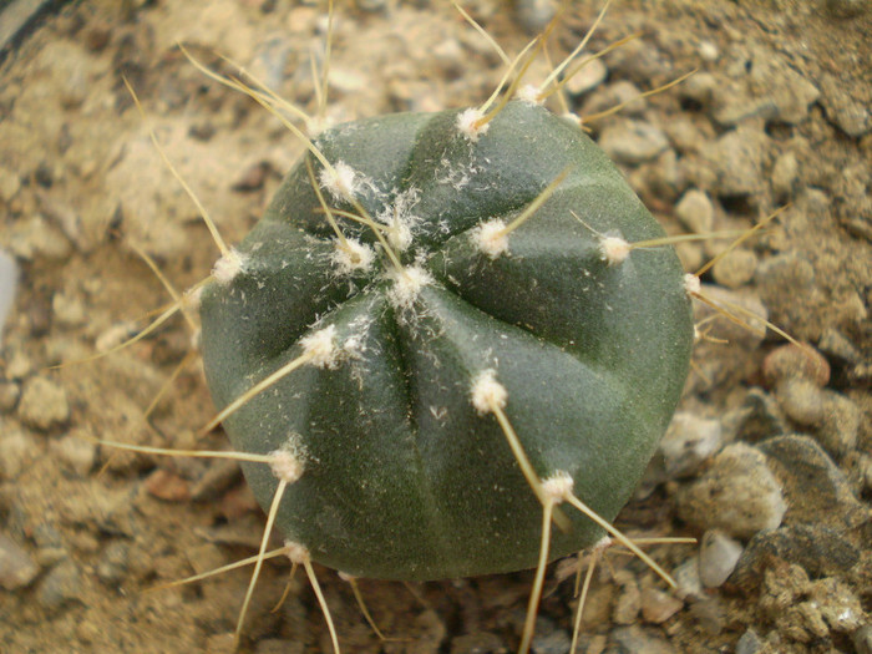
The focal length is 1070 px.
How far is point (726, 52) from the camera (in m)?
0.106
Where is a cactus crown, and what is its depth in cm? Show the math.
Pixel: (432, 336)
Endpoints: (264, 505), (623, 180)
Span in the image = sqrt((623 - 264)^2 + (505 - 180)^2) = 484 px
Actual span ≈ 3.2 cm
Distance = focal length * actual span / span in the image = 1070 * 3.2 / 484 = 7.1 cm
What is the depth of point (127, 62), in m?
0.108
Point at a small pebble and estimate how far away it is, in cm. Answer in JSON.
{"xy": [734, 495], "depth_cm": 8.5}
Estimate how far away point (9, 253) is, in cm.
10.0
